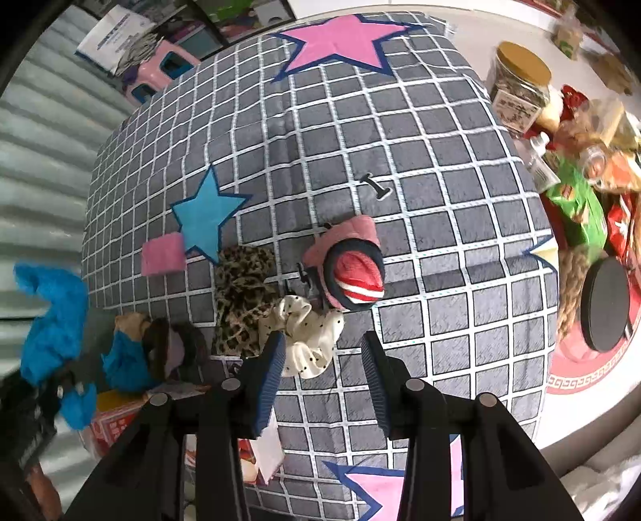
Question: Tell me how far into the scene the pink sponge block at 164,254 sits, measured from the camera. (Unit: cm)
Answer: 25.5 centimeters

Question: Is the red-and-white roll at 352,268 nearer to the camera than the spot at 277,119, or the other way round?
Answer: the red-and-white roll at 352,268

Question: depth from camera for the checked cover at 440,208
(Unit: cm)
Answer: 20.2 centimeters

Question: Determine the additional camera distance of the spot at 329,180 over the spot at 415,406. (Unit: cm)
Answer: 16.6 centimeters

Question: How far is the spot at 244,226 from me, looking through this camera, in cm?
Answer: 25.1 centimeters

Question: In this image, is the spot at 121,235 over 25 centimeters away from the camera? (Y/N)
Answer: Y

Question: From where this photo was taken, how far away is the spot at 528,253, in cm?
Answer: 17.4 centimeters

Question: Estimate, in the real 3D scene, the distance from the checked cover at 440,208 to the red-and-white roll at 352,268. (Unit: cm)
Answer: 10.4 centimeters

